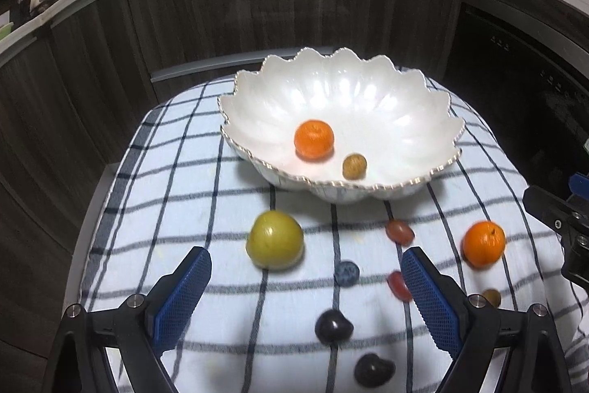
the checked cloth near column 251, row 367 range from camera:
0.148m.
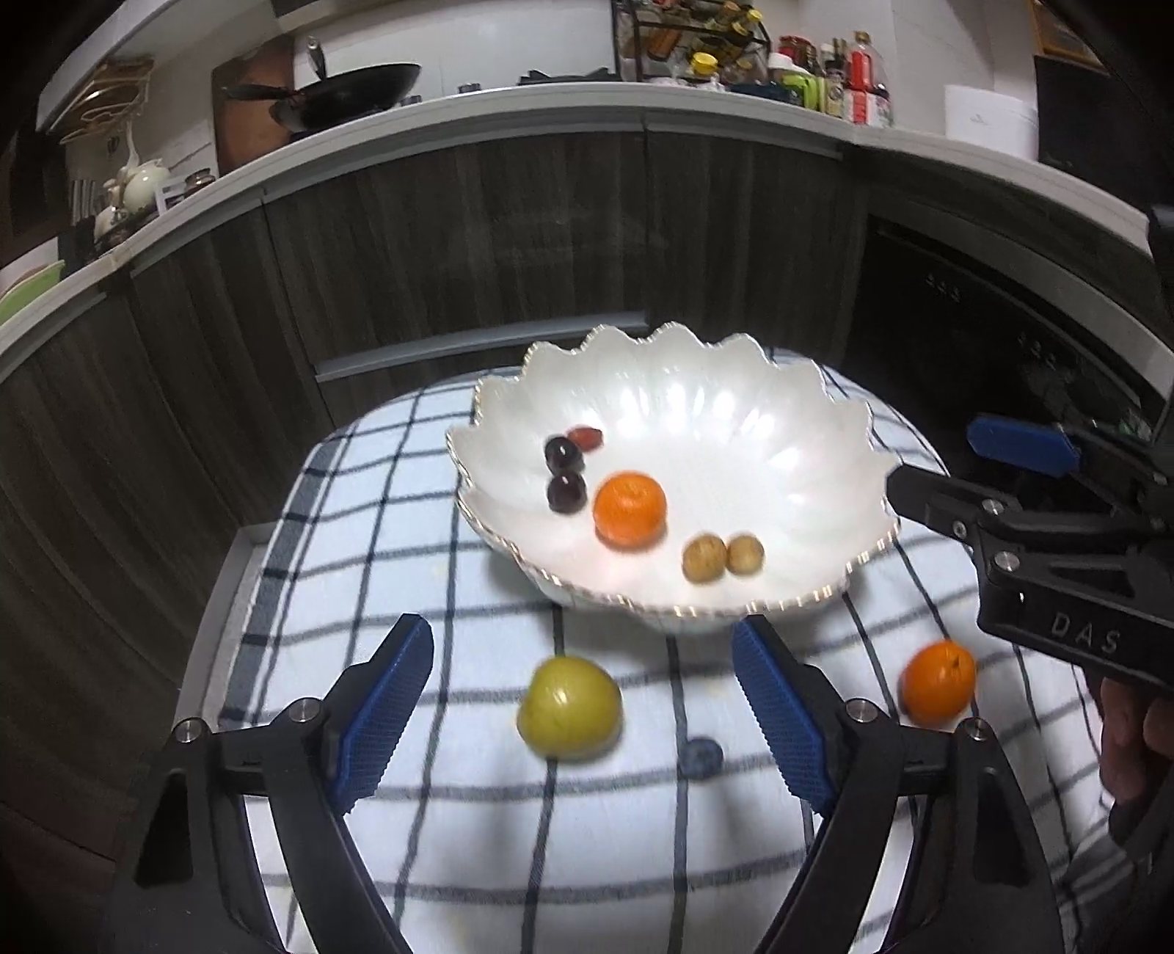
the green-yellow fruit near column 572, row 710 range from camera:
0.168m.
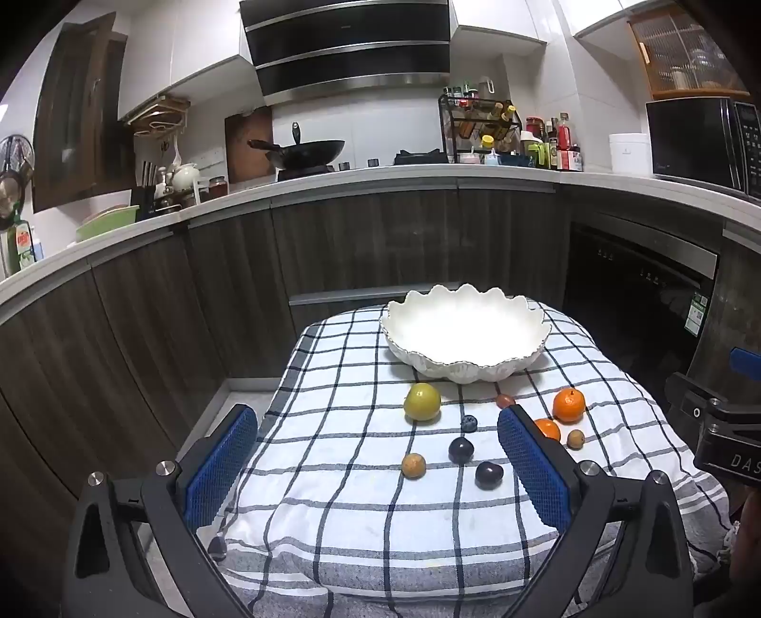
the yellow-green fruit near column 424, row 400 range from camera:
0.341m.
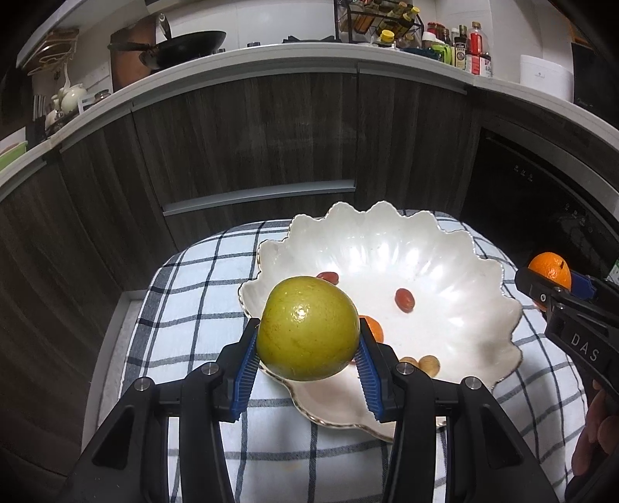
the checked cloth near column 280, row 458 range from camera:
0.151m.
